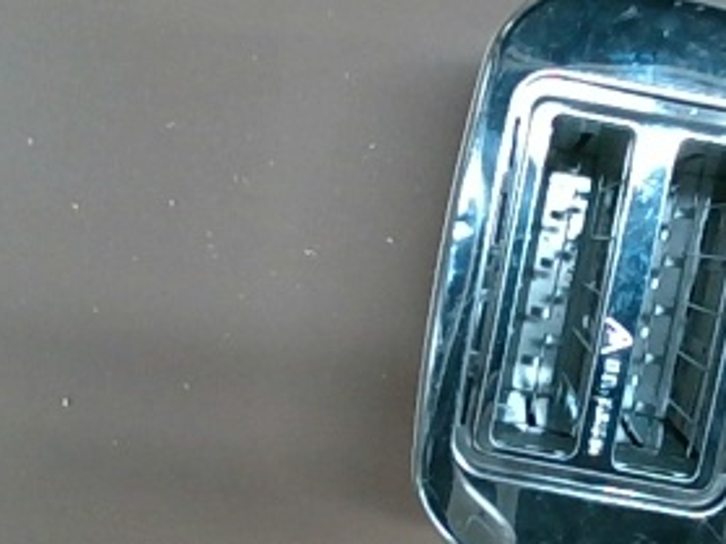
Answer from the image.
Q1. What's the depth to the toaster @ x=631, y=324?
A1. 40.5cm.

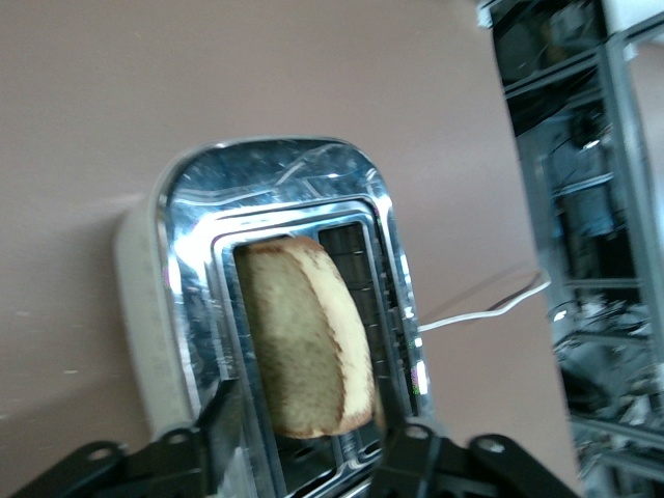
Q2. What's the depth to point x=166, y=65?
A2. 36.4cm.

